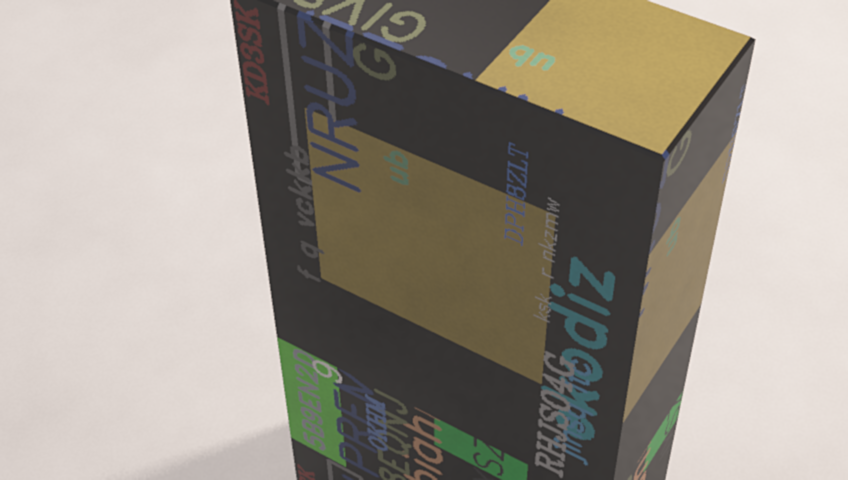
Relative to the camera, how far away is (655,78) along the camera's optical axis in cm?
24.0

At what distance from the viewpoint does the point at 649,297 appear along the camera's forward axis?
10.08 inches

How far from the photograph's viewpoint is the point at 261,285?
43.4cm

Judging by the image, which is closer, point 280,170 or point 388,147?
point 388,147

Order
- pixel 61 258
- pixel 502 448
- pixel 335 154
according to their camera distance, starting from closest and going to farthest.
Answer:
pixel 335 154 < pixel 502 448 < pixel 61 258

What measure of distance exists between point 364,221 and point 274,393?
13.4 cm

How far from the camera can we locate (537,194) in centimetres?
24.9

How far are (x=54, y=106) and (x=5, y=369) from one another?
11.9 cm

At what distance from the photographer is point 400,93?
9.94 inches

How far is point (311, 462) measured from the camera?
369 mm

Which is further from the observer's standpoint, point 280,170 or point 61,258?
point 61,258

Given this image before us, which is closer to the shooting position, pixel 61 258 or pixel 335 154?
pixel 335 154

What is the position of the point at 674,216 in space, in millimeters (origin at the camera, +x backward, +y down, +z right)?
(-248, -4, 45)

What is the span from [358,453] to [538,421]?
0.070 metres

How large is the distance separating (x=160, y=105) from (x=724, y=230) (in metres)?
0.202

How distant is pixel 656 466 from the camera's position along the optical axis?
1.090 feet

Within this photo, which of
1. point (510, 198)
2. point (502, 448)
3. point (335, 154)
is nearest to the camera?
point (510, 198)

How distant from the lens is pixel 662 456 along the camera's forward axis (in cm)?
33.4

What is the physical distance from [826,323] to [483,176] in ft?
0.669

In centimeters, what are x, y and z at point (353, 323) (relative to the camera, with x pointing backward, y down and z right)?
(-31.2, 1.9, -1.6)

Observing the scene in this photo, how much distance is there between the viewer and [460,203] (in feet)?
0.863

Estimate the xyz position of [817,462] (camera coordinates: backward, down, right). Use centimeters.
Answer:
(-38.6, 6.2, 11.0)

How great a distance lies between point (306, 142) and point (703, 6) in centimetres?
29.3
